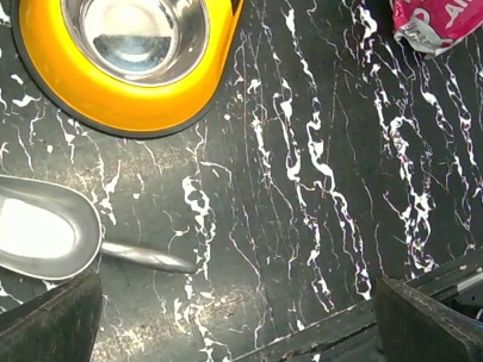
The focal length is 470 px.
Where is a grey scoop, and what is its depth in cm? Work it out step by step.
Position in the image: (32, 226)
Opposite edges: (44, 279), (73, 190)
Apparent size = √((73 - 44)² + (279 - 190)²) = 94 px
Actual size ≈ 7.9 cm
Depth = focal length × actual size / apparent size = 470 × 7.9 / 94 = 39.5 cm
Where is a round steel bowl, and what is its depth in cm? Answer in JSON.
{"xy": [136, 17], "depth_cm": 46.6}
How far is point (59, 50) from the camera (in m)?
0.41
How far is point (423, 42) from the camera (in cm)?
62.6
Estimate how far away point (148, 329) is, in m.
0.47
